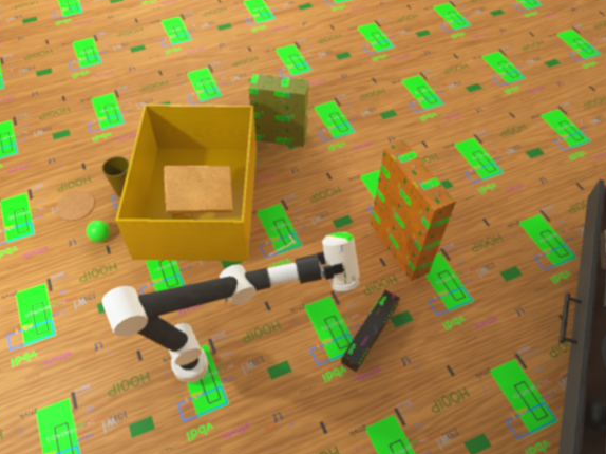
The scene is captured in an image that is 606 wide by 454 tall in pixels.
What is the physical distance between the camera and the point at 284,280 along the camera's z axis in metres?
1.232

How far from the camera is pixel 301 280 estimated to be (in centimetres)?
122.8

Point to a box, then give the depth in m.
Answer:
(197, 189), 1.415 m

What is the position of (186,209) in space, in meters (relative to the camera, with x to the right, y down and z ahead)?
(-0.291, -0.044, 1.395)

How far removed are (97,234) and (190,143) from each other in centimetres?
39.9

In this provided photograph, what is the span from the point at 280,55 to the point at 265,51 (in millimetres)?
57

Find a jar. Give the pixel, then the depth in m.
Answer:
[342,254], 1.218 m

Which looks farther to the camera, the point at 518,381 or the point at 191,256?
the point at 191,256

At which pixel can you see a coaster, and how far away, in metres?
(75, 205), 1.548 metres

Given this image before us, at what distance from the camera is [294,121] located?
5.316 feet

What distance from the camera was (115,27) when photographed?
2034 mm

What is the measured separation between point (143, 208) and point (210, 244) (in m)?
0.265

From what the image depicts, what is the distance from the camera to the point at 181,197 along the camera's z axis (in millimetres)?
1397

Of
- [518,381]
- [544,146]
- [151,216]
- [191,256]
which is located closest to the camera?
[518,381]

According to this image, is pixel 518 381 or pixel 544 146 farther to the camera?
pixel 544 146

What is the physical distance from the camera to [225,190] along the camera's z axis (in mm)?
1437

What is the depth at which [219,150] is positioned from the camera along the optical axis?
5.508ft

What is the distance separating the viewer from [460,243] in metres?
1.495

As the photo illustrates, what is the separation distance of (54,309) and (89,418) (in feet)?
0.982

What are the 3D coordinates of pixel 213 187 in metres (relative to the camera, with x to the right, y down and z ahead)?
(-0.228, -0.101, 1.429)
